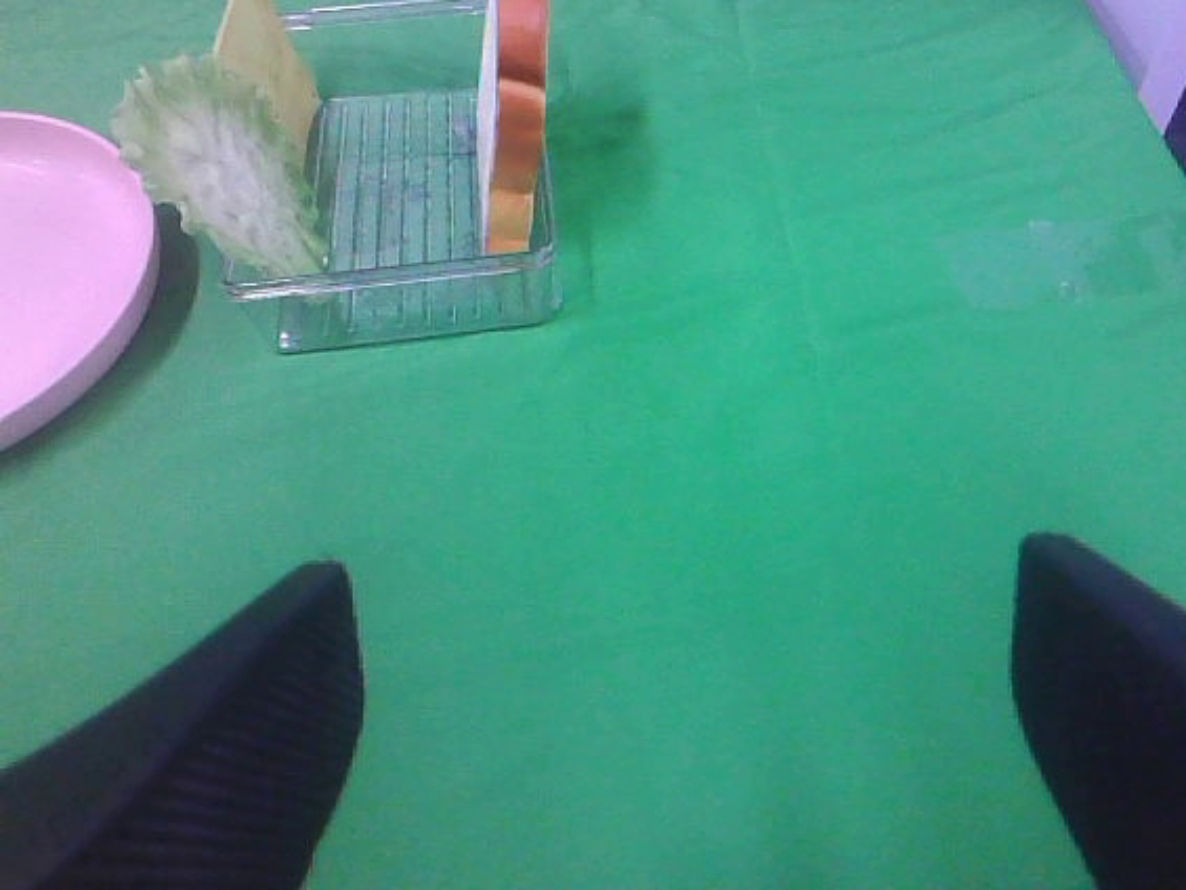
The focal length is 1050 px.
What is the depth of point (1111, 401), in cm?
43.2
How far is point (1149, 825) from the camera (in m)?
0.093
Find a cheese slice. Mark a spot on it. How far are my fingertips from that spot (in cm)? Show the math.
Where the fingertips would meet: pixel (674, 621), depth ≈ 12.0 cm
Cheese slice: pixel (255, 49), depth ≈ 49.1 cm
Forward = object depth - fingertip depth = 49.1 - 12.0 = 37.1 cm
Right of the fingertips ≈ -19.4 cm
Down from the fingertips ≈ -17.0 cm
Distance = √(forward² + right² + down²) = √(37.1² + (-19.4)² + (-17.0)²) = 45.2 cm
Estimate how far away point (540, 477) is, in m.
0.410
